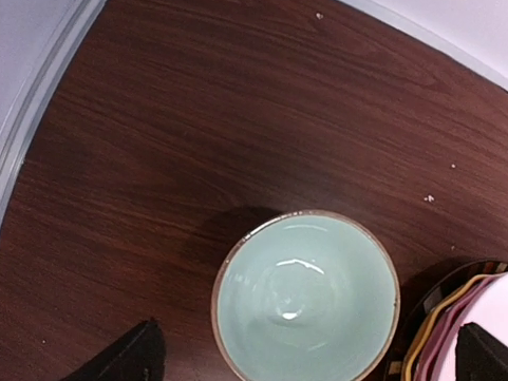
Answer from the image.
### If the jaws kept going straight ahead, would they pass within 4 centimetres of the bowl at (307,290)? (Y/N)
N

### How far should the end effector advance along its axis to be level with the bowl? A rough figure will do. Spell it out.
eleven centimetres

